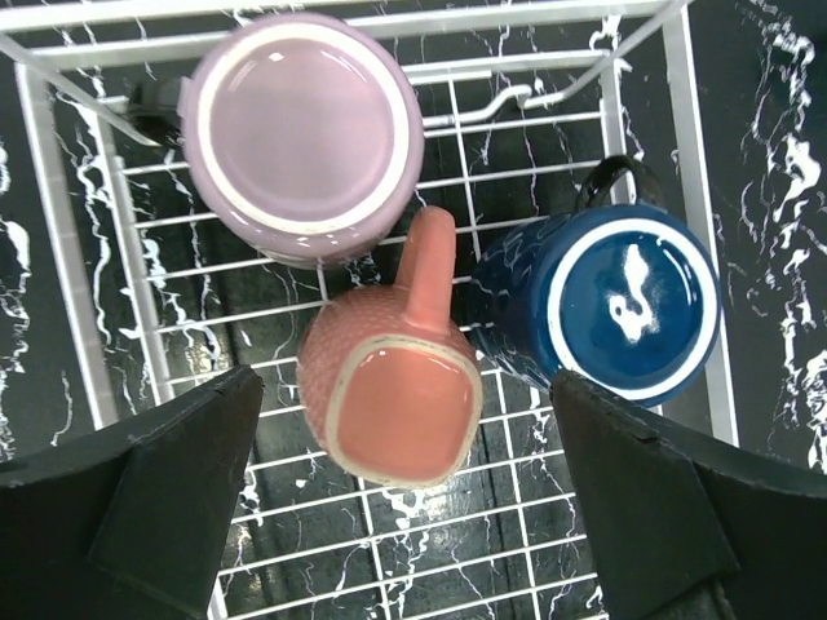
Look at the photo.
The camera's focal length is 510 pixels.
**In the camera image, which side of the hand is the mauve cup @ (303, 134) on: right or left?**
Left

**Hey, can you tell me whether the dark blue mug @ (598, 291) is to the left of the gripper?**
No

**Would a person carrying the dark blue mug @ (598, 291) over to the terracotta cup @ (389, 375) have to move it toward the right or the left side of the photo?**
Left

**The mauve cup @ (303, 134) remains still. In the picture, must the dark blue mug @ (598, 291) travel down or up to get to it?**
Up

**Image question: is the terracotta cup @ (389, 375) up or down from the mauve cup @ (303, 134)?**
Down

